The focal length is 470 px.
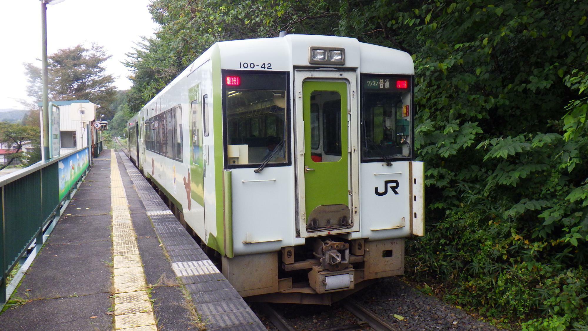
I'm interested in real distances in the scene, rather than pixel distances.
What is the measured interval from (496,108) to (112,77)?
56.7m

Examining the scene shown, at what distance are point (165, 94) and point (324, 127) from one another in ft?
17.1

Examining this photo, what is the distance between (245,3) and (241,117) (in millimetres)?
6282

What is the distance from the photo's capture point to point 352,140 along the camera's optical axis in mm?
5195

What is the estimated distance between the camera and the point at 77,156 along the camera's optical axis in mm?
12422

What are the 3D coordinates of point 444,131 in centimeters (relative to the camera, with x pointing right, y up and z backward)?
(216, 49, -675)

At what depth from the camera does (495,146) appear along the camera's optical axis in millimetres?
6090

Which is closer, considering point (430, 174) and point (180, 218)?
point (430, 174)

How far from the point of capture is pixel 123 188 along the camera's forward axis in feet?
41.1

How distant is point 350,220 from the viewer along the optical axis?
17.1 ft

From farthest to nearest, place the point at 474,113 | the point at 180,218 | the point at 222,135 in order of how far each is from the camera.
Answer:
1. the point at 180,218
2. the point at 474,113
3. the point at 222,135

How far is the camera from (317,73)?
506cm

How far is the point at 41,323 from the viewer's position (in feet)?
12.0

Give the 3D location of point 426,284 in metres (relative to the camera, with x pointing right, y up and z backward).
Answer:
(1.93, -1.72, -6.82)

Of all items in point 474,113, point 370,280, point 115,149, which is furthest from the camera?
point 115,149

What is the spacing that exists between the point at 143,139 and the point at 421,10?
432 inches

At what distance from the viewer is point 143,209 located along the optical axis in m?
8.83

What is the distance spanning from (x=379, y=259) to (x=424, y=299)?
0.84 m

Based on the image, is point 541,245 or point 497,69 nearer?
point 541,245

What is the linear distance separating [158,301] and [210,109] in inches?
80.4

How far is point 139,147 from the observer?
17.9 m

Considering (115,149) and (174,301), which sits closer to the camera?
(174,301)

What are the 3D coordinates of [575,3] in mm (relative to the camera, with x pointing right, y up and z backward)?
(3846, 2212, -6430)
